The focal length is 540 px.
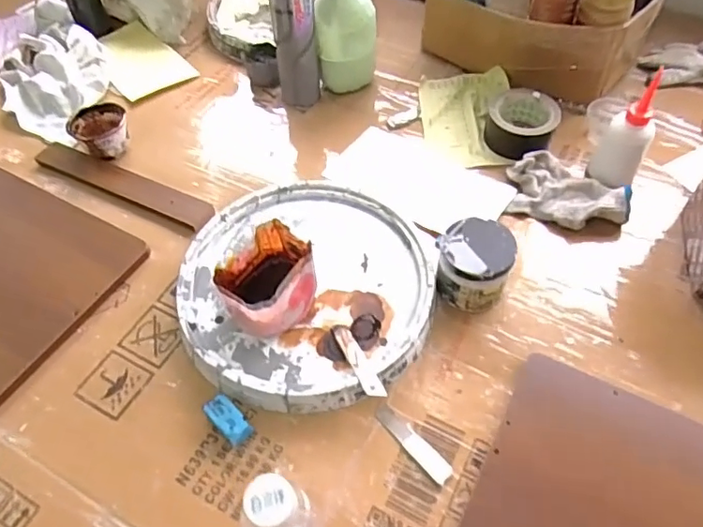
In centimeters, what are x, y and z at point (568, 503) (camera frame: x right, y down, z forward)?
(20.7, 22.8, 51.7)

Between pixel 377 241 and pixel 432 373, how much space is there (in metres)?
0.174

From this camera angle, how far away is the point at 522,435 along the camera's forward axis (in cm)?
53.8

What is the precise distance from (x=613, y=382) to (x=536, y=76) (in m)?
0.457

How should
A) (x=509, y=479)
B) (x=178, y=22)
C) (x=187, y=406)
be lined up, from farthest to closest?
1. (x=178, y=22)
2. (x=187, y=406)
3. (x=509, y=479)

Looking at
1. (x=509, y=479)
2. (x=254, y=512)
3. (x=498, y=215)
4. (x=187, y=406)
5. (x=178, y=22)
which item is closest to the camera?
(x=254, y=512)

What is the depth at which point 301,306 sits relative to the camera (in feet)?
1.927

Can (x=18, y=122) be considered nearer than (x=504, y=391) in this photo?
No

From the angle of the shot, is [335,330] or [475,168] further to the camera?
[475,168]

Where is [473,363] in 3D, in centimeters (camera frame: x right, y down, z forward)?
(13.4, 10.9, 59.5)

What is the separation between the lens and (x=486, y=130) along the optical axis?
30.43 inches

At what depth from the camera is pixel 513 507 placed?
50.5cm

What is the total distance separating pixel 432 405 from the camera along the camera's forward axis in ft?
1.868

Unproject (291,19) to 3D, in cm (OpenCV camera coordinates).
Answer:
(-7.8, -32.2, 71.5)

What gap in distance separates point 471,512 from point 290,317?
0.845ft

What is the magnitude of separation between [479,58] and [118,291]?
0.613 m

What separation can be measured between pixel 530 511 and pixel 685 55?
0.699 metres

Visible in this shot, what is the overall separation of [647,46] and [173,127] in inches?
30.55

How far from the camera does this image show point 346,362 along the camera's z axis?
0.576 metres

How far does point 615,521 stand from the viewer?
1.667 feet

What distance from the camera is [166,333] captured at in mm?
626

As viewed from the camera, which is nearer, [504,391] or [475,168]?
[504,391]

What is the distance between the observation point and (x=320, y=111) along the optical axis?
0.829 m
